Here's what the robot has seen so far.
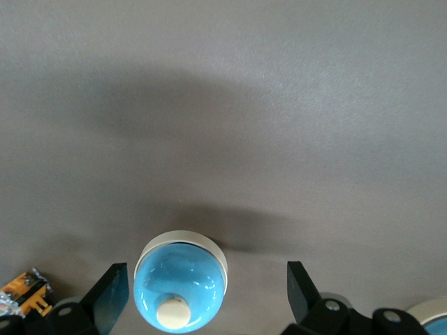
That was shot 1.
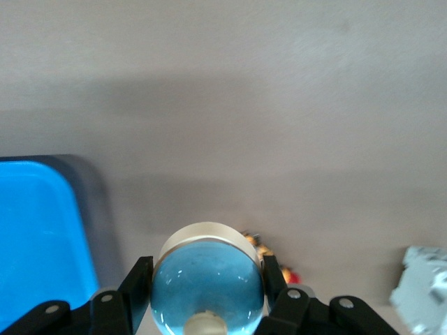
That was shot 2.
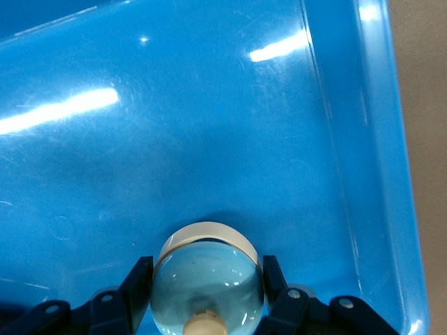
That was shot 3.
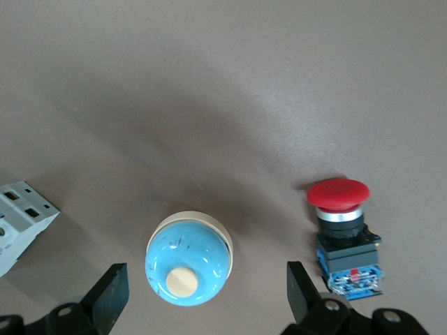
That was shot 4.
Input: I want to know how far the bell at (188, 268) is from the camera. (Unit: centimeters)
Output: 16.8
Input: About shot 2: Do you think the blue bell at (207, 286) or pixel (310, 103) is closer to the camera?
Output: blue bell at (207, 286)
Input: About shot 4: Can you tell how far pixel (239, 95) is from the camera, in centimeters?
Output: 18.4
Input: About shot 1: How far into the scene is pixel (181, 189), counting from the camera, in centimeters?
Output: 17.9
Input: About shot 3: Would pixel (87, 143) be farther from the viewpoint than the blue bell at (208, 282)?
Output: Yes.
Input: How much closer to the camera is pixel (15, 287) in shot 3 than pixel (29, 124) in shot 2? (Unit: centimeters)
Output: 7.4
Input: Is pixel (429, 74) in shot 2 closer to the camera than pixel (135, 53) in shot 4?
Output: No.
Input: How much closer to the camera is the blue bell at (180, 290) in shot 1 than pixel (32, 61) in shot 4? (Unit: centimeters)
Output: 2.8
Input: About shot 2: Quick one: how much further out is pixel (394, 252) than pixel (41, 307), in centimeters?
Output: 18.6
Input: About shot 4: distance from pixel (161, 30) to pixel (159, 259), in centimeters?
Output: 15.0
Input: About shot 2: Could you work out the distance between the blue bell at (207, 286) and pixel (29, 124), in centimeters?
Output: 24.5
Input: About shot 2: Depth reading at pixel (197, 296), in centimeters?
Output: 11.8
